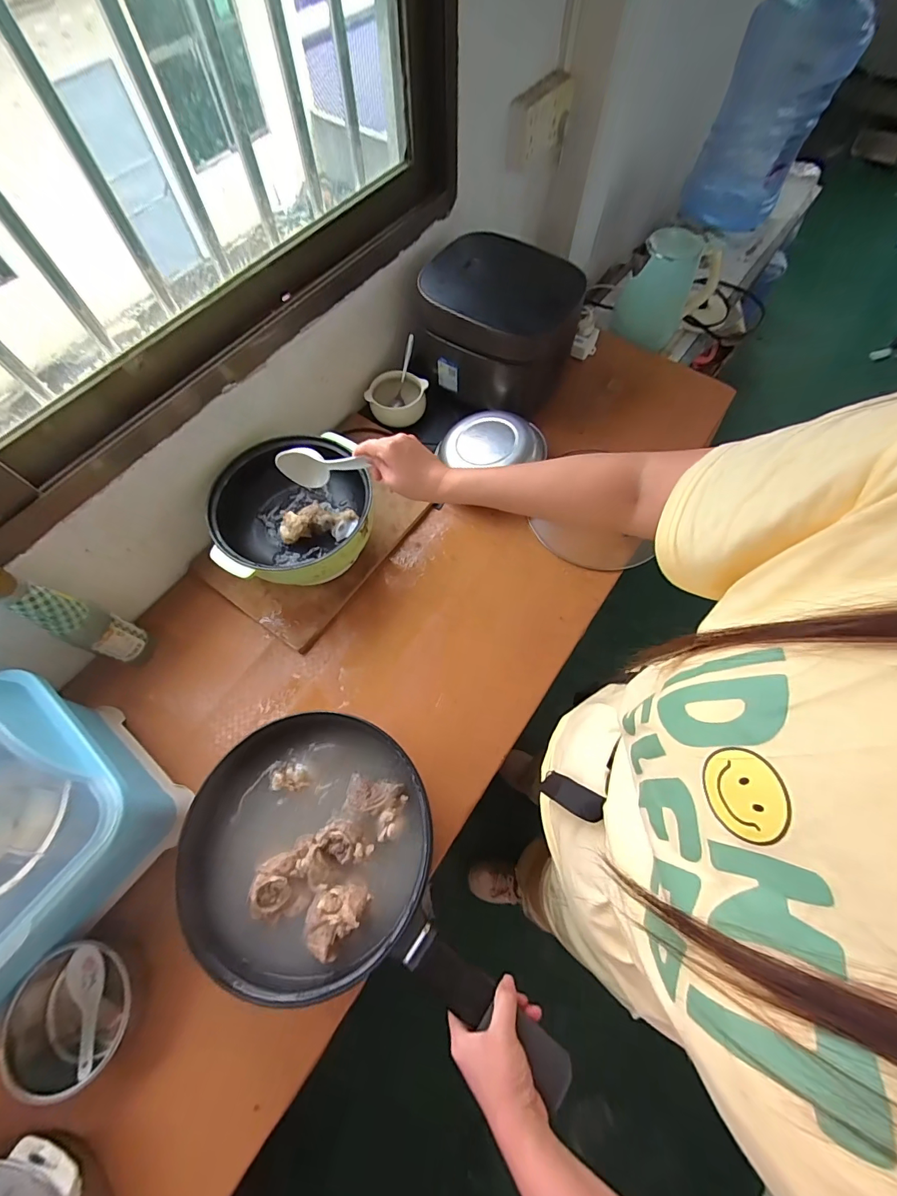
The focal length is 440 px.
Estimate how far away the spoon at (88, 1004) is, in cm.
50.0
